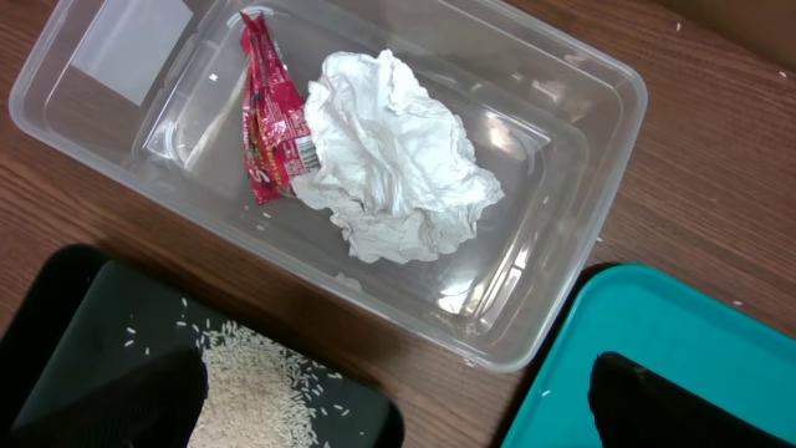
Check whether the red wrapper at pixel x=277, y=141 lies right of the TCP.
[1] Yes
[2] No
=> 2
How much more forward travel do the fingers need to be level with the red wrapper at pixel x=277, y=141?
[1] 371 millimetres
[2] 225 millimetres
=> 2
